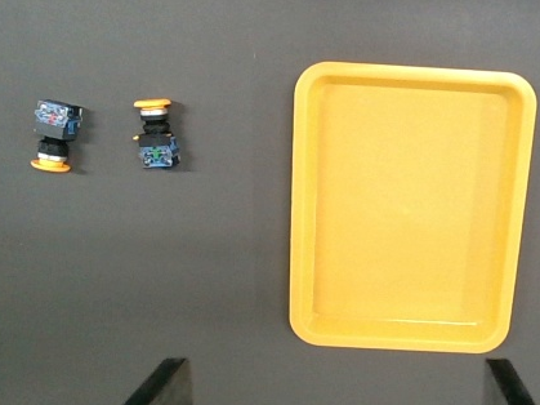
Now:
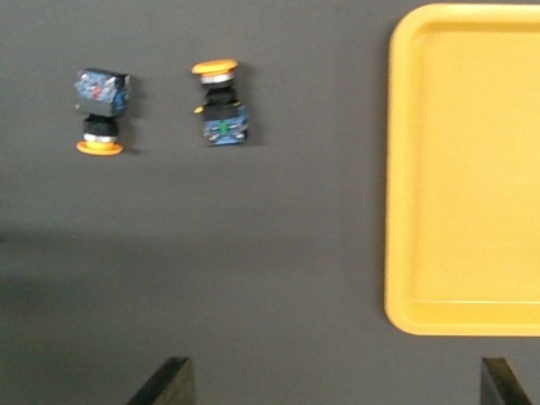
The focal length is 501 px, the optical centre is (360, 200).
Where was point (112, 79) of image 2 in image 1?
[66, 109]
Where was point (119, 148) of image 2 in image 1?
[67, 167]
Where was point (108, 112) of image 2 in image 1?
[61, 136]
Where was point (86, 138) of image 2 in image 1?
[40, 156]
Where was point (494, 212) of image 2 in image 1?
[384, 237]
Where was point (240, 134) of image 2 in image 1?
[170, 160]
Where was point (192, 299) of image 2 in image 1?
[121, 306]
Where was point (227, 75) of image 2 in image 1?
[162, 110]
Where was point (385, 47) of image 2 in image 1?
[291, 94]
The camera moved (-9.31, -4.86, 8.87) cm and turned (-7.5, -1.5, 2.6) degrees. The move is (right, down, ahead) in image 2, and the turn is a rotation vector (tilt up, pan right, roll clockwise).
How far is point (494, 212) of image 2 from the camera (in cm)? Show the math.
Same point in image 1: (384, 237)
Lens distortion: small
Without the rotation = (384, 237) rotated by (7.5, 1.5, -2.6) degrees = (397, 170)
Disparity in x = 397 - 494 = -97 px
Pixels from centre = 397 - 360 = 37 px
Depth = (focal length * move right - pixels from centre * move ahead) / disparity = (501 * (-9.31) - 37 * 8.87) / (-97) = (-4664.31 - 328.19) / (-97) = -4992.5 / (-97) = 51.5 cm
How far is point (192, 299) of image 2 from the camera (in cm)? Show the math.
Same point in image 1: (121, 306)
Lens distortion: small
Without the rotation = (121, 306) rotated by (7.5, 1.5, -2.6) degrees = (145, 248)
Disparity in y = 248 - 299 = -51 px
Pixels from centre = 248 - 200 = 48 px
Depth = (focal length * move down - pixels from centre * move ahead) / disparity = (501 * (-4.86) - 48 * 8.87) / (-51) = (-2434.86 - 425.76) / (-51) = -2860.62 / (-51) = 56.1 cm
